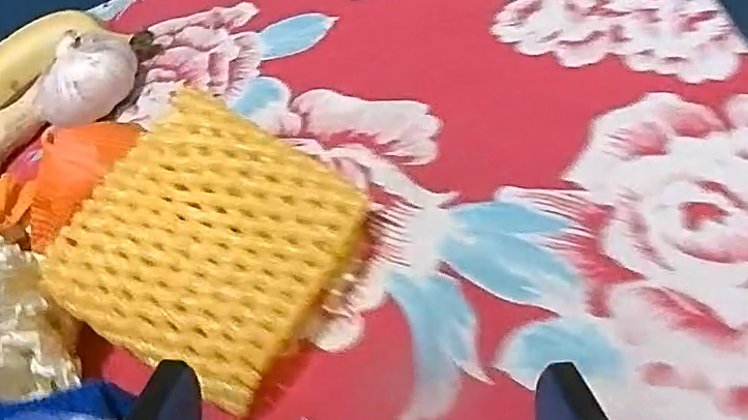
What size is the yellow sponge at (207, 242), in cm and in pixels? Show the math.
Actual size ≈ 7.9 cm
Endpoints: (132, 352), (279, 139)
Size in the image = sqrt((279 - 132)^2 + (352 - 139)^2) = 259 px
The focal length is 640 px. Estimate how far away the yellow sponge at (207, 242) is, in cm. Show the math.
Depth = focal length * actual size / size in the image = 640 * 7.9 / 259 = 19.5 cm
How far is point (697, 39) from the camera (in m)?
0.22
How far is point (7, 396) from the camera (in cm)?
17.0
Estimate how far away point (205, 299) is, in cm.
17.2
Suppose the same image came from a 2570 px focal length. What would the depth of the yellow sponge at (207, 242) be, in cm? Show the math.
Depth = focal length * actual size / size in the image = 2570 * 7.9 / 259 = 78.4 cm
